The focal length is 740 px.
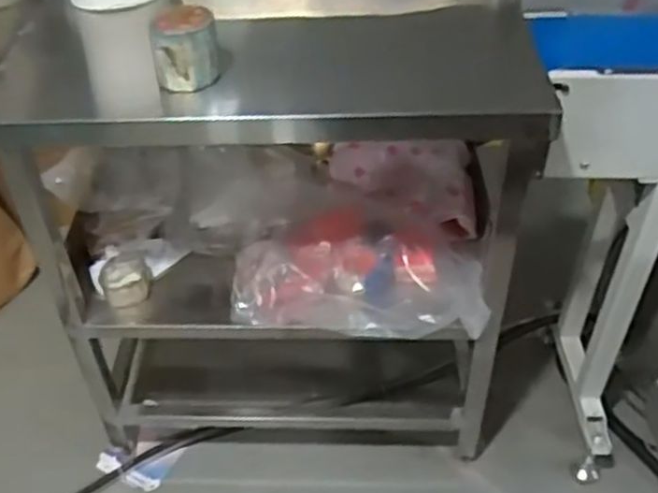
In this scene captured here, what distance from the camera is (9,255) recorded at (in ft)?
5.952

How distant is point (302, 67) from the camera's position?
2552 mm

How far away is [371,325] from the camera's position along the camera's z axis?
4.144 ft

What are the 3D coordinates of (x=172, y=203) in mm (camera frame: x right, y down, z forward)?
(-307, -84, 1425)

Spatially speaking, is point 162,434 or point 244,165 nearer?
point 244,165

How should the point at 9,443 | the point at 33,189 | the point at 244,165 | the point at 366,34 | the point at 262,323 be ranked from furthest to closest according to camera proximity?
the point at 366,34 → the point at 9,443 → the point at 244,165 → the point at 262,323 → the point at 33,189

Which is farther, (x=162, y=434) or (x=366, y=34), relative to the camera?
(x=366, y=34)

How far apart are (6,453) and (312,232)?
0.835m

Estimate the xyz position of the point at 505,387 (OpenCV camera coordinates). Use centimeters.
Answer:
(38.8, 31.1, 167.4)

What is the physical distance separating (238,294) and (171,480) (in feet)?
1.669

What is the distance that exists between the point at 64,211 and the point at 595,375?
1064 mm

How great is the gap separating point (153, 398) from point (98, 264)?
483mm

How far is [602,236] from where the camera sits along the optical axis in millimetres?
1438

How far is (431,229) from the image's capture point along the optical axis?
142.2cm

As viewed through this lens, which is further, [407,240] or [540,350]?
[540,350]

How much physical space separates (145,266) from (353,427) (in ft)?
1.807

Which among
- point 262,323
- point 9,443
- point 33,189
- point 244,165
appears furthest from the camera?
point 9,443

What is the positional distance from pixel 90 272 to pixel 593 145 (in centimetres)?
87.6

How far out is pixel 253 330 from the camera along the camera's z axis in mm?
1290

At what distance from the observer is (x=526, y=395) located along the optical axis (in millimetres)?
1666

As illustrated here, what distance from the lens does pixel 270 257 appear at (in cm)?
129.8

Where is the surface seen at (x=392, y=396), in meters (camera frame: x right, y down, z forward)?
(0.139, 0.333, 1.672)

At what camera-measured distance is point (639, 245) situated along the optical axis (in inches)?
49.13
